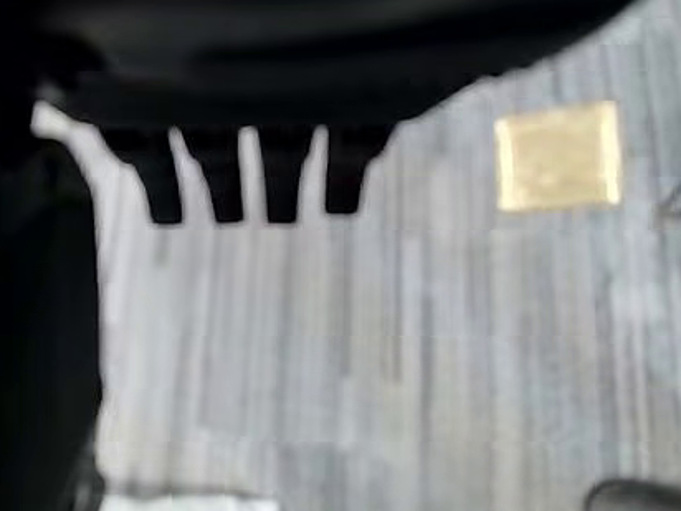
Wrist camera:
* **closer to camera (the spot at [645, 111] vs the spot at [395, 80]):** The spot at [395, 80].
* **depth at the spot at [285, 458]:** 74.6 cm.
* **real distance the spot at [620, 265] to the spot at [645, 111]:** 19.3 cm.
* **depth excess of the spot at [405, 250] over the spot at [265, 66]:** 65.9 cm.
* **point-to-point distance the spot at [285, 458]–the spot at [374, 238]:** 34.7 cm.
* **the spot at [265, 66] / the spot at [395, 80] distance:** 1.9 cm.
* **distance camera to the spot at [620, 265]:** 65.4 cm.
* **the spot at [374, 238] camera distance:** 74.6 cm.
